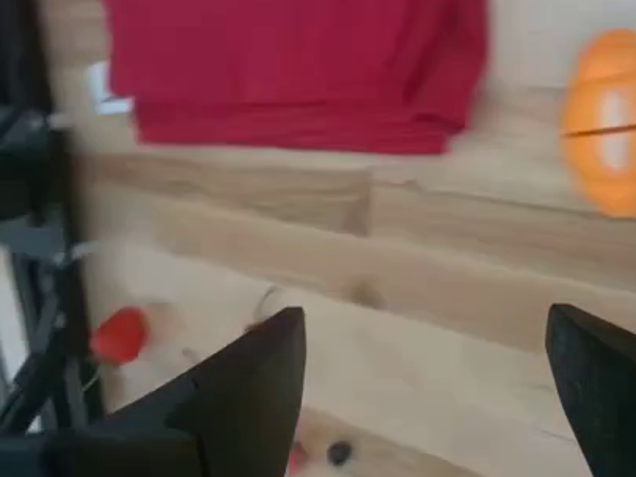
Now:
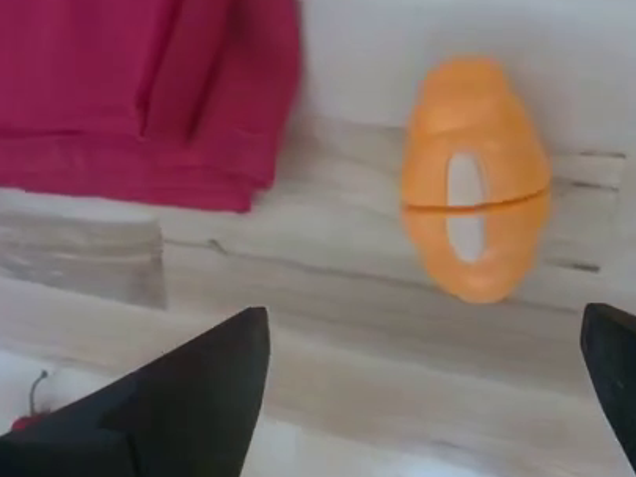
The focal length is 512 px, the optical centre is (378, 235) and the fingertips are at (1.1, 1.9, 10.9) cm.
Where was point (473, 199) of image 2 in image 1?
[619, 122]
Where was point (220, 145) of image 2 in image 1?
[429, 104]
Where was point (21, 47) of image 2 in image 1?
[297, 44]
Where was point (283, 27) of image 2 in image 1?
[476, 20]
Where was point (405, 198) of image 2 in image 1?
[565, 131]
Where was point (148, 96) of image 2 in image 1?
[393, 64]
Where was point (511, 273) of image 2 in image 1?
out of view
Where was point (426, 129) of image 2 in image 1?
[584, 77]
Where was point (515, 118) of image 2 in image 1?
out of view
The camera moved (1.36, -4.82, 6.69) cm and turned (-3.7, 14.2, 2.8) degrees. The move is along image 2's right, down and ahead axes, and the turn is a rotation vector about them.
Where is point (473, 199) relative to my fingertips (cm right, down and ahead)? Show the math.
Same point in image 1: (619, 122)
Lens distortion: small
With the camera's turn undone = (619, 122) rotated by (3.7, -14.2, -2.8) degrees = (474, 89)
Shift in y = 89 - 199 = -110 px
Pixels from centre = 89 - 235 = -146 px
Depth = (focal length * move down - pixels from centre * move ahead) / shift = (512 * (-4.82) - (-146) * 6.69) / (-110) = (-2467.84 - (-976.74)) / (-110) = -1491.1 / (-110) = 13.6 cm
Right of the camera = (x - centre x) * depth / focal length = (473 - 378) * 13.6 / 512 = 2.5 cm
Down from the camera = (y - centre y) * depth / focal length = (199 - 235) * 13.6 / 512 = -1.0 cm
Offset = (right, down, depth) - fingertips = (2.5, -1.0, 13.6) - (1.1, 1.9, 10.9) = (1.4, -2.9, 2.7) cm
Between the fingers? no
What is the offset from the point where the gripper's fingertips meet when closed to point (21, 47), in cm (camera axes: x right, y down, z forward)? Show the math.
Same point in image 1: (297, 44)
Lens distortion: small
With the camera's turn undone = (297, 44) rotated by (3.7, -14.2, -2.8) degrees = (143, -4)
Shift in x = 143 - 21 = 122 px
Pixels from centre = 143 - 378 = -235 px
Depth = (focal length * move right - pixels from centre * move ahead) / shift = (512 * 1.36 - (-235) * 6.69) / 122 = (696.32 - (-1572.15)) / 122 = 2268.47 / 122 = 18.6 cm
Right of the camera ~ -13.2 cm
Down from the camera ~ -6.9 cm
Offset = (right, down, depth) - fingertips = (-13.2, -6.9, 18.6) - (1.1, 1.9, 10.9) = (-14.3, -8.8, 7.7) cm
Between the fingers? no
